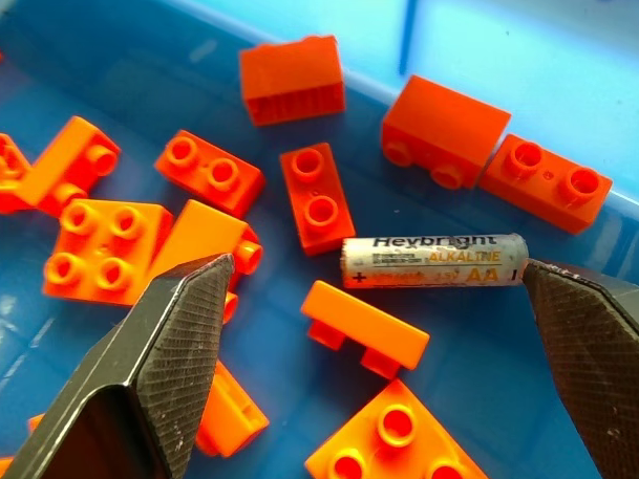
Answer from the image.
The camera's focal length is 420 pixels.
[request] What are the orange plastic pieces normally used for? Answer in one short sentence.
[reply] They are toy bricks that are joined together to build things.
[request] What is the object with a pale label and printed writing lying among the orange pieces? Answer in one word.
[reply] Battery
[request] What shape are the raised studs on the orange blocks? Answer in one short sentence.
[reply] The studs are round, like short hollow cylinders.
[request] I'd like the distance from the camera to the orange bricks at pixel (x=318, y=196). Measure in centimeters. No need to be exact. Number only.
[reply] 12
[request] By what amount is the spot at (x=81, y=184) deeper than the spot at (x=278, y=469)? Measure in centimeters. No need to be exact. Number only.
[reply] 3
